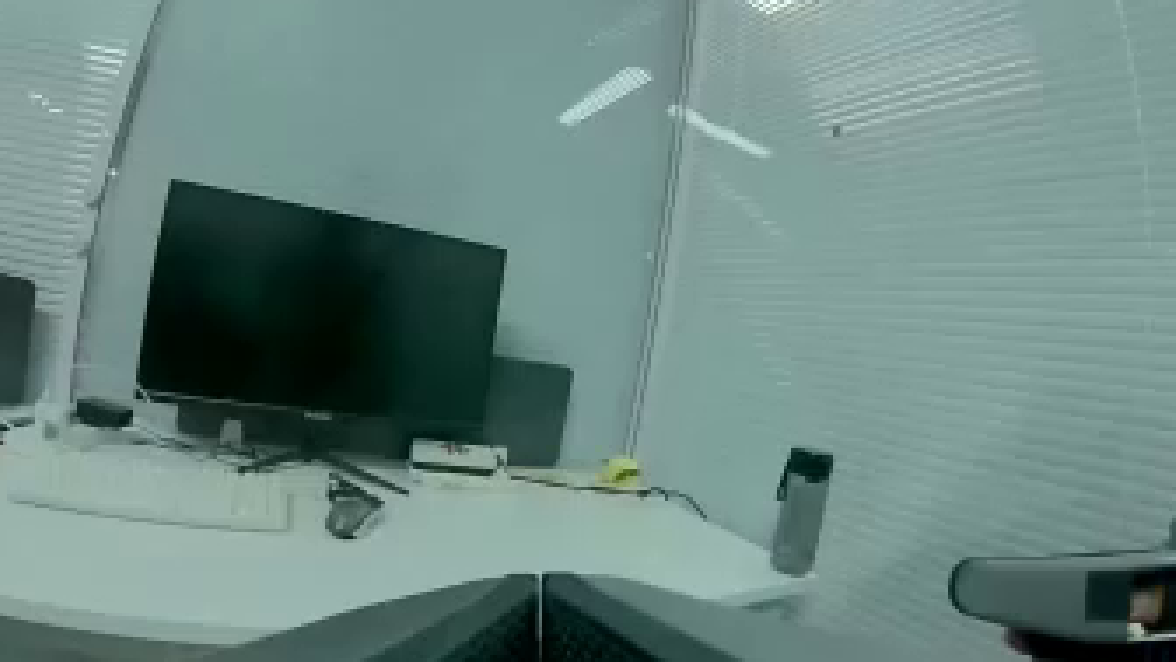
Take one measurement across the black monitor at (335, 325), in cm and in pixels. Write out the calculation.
Actual size ≈ 61.6 cm
Endpoints: (151, 287), (494, 358)
Apparent size = √((494 − 151)² + (358 − 287)²) = 350 px
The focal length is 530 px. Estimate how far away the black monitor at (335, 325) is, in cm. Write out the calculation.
Distance = focal length × actual size ÷ apparent size = 530 × 61.6 ÷ 350 = 93.3 cm
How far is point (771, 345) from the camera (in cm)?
100.5
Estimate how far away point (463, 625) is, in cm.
8.0
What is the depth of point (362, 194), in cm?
103.7
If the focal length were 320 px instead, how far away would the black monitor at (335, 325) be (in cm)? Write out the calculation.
Distance = focal length × actual size ÷ apparent size = 320 × 61.6 ÷ 350 = 56.3 cm
